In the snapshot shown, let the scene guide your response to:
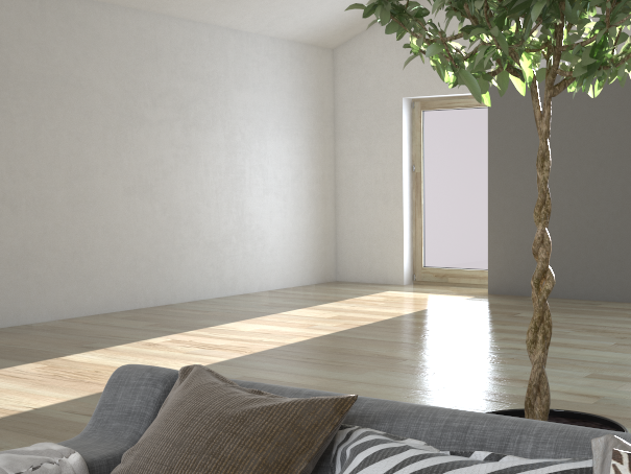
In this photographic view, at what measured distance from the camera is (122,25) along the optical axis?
29.0 feet

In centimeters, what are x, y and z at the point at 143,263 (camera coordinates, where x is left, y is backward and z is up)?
(159, -906, -25)

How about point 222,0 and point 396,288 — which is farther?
point 396,288

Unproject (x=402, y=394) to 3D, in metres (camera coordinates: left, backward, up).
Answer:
(-0.47, -5.01, -0.85)

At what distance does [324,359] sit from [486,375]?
46.0 inches

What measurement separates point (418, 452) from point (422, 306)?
23.6 feet

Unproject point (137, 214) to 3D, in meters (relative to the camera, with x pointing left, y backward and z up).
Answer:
(1.63, -9.00, 0.20)

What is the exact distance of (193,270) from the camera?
9544 millimetres

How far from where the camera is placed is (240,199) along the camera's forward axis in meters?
10.0

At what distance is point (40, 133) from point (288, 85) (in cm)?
320

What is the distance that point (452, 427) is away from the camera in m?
1.72

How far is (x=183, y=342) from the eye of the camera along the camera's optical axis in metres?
6.96

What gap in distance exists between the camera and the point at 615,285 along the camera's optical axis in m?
8.73

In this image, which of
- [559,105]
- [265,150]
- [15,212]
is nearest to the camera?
[15,212]

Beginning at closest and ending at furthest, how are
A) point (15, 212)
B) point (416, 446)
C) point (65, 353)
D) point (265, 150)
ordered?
1. point (416, 446)
2. point (65, 353)
3. point (15, 212)
4. point (265, 150)

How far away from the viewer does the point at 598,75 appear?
188 cm

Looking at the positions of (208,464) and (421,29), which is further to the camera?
(421,29)

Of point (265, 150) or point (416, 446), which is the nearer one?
point (416, 446)

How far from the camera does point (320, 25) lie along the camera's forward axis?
1041 centimetres

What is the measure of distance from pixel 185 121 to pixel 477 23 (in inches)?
301

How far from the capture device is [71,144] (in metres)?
8.44

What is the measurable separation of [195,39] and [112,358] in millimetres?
4171

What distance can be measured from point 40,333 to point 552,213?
485 cm
